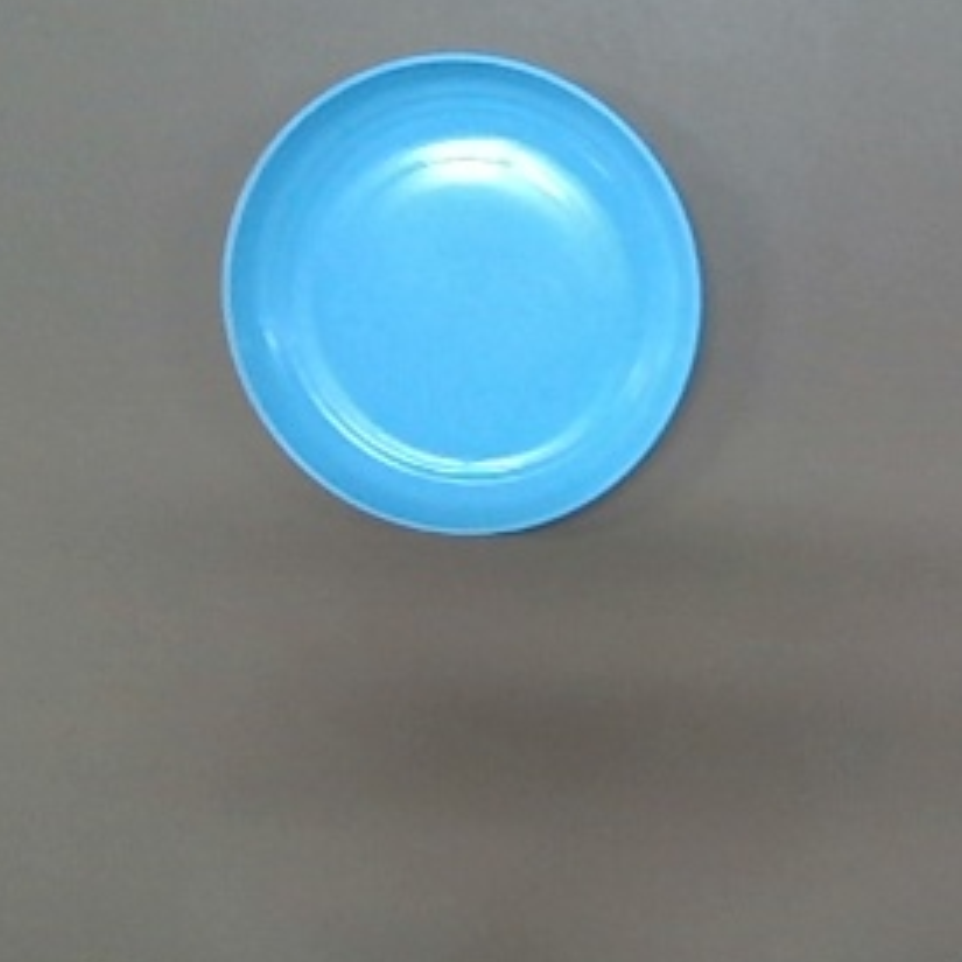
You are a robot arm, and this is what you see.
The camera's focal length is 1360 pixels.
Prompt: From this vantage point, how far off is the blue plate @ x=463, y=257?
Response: 22.7 inches

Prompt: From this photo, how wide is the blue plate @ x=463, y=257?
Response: 7.7 inches

